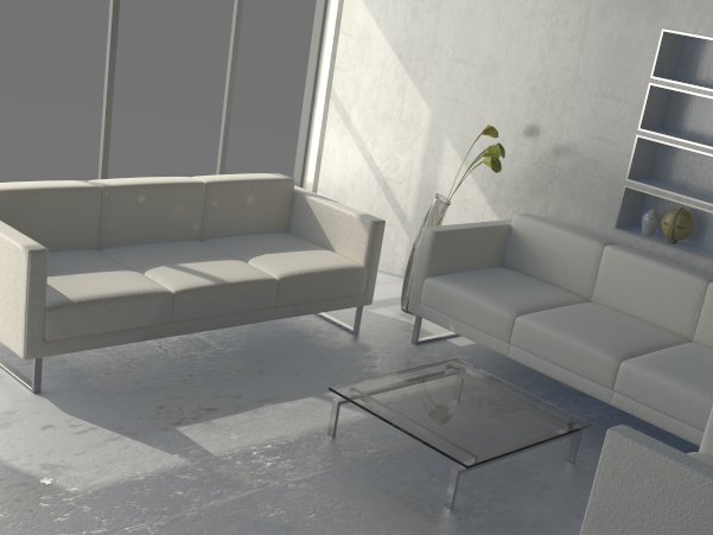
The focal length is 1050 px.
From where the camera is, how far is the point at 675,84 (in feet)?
16.5

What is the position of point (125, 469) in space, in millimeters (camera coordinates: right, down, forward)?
(-804, 701, 3621)

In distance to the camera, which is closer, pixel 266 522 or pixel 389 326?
pixel 266 522

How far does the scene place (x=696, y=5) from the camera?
4.93 meters

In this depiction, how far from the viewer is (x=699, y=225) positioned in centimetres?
524

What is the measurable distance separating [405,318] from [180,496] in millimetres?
2366

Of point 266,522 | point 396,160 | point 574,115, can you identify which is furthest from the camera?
point 396,160

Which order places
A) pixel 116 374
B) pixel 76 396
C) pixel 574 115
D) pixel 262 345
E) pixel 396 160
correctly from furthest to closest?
pixel 396 160 > pixel 574 115 > pixel 262 345 > pixel 116 374 > pixel 76 396

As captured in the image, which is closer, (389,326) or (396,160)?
(389,326)

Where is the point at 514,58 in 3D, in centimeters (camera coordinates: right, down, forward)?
(84, -111, 570)

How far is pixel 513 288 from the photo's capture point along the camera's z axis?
513 centimetres

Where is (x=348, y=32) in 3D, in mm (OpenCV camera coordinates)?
(-51, -1438, 6587)

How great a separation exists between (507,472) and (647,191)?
184 cm

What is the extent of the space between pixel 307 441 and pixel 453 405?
593 mm

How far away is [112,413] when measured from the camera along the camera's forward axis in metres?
4.03

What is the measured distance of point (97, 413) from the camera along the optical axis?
4.01 m

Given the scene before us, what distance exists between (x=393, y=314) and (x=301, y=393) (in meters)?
1.30

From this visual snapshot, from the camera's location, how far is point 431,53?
612 centimetres

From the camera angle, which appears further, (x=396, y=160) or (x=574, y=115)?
(x=396, y=160)

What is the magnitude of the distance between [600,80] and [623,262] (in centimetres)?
96

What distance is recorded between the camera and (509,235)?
553 cm

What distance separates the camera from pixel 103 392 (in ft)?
13.8

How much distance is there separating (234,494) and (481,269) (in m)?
2.26
